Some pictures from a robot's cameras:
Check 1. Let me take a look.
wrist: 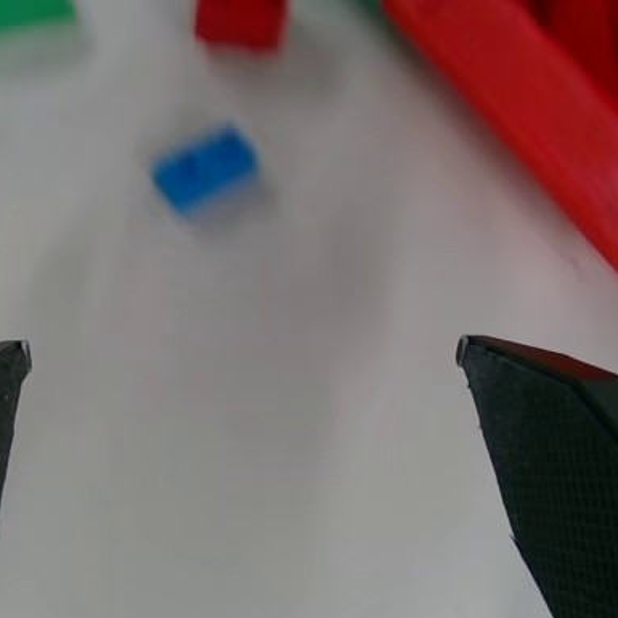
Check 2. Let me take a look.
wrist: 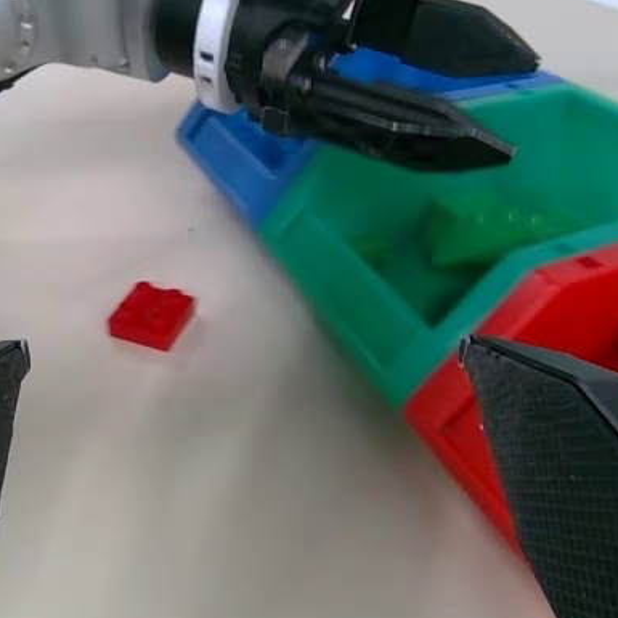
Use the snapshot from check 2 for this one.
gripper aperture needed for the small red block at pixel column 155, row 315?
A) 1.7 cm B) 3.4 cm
B) 3.4 cm
